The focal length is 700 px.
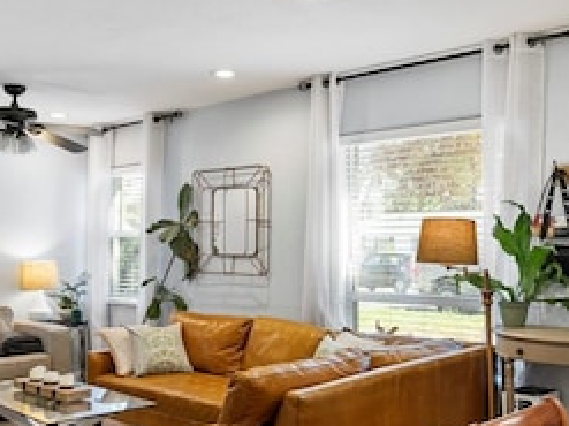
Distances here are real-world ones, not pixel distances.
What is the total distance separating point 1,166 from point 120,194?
3.55 feet

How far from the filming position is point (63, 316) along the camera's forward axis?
6.95m

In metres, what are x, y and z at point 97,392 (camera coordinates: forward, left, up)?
(4.27, 1.10, -1.08)

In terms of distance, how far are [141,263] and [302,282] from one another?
2.10 m

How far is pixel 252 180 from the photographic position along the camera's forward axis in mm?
5641

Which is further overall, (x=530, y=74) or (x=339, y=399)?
(x=530, y=74)

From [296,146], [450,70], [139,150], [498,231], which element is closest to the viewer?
[498,231]

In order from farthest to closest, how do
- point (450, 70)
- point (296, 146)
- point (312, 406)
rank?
1. point (296, 146)
2. point (450, 70)
3. point (312, 406)

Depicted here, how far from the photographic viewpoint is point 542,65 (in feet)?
12.8

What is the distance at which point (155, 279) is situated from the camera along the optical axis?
6.38m

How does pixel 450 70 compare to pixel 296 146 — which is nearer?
pixel 450 70

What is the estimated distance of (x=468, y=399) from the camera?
141 inches

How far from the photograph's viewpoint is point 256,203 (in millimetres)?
5595

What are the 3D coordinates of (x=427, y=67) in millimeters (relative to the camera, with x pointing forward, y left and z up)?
(4497, -929, 927)

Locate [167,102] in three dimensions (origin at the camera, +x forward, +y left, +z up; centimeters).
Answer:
(597, 95, 90)

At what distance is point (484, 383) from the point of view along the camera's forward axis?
3.70 m

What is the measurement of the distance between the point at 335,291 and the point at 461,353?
1418 mm

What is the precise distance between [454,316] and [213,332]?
1764mm

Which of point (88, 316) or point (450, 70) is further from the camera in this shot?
point (88, 316)

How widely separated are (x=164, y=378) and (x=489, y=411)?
222 centimetres

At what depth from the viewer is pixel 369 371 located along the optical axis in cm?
307

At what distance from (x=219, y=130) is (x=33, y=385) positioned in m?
2.61

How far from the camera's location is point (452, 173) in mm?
4354
